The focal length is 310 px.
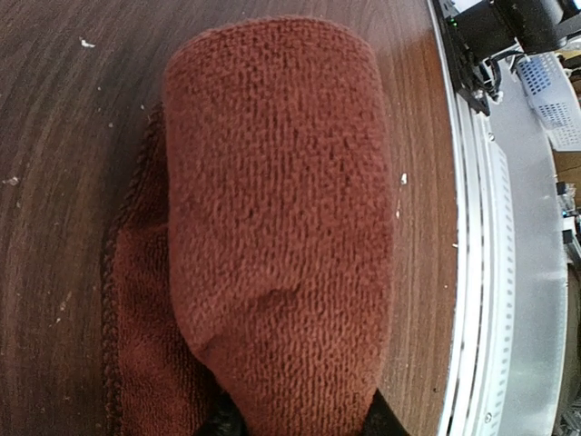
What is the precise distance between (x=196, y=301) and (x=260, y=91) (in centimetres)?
4.3

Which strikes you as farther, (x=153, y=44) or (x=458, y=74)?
(x=458, y=74)

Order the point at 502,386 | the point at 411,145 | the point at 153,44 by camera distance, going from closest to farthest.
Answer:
the point at 153,44 < the point at 411,145 < the point at 502,386

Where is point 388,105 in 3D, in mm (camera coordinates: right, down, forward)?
(58, -78, 181)

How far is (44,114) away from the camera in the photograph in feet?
0.26

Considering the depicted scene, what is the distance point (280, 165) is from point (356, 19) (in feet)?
0.64

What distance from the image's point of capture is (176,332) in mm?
80

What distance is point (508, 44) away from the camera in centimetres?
23.4

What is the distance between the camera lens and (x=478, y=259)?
21.7cm

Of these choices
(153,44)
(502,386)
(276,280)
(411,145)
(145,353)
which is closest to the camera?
(276,280)

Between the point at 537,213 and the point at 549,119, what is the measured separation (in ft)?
1.05

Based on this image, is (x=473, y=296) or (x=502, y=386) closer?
(x=473, y=296)

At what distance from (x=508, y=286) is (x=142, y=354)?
307mm

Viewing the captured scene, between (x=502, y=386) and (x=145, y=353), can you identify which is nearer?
(x=145, y=353)

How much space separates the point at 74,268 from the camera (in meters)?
0.08

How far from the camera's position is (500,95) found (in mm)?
328

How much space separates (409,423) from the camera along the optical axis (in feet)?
0.49

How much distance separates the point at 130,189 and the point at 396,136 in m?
0.15

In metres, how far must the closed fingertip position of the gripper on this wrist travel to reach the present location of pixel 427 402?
0.12

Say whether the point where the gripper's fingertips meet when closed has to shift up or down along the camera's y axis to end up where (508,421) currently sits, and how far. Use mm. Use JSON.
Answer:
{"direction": "down", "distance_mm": 164}

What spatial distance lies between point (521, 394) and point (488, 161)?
28.0 cm

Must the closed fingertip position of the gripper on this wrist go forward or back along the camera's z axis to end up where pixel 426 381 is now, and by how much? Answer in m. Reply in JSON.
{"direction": "forward", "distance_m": 0.069}

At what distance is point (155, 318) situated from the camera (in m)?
0.08

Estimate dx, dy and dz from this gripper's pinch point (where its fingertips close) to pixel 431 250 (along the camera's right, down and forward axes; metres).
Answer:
(0.083, -0.038, 0.087)

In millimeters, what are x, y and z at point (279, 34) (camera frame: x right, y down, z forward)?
(-4, -38, 52)

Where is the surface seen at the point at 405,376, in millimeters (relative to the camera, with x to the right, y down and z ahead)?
(61, 84, 152)

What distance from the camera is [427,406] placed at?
0.16 metres
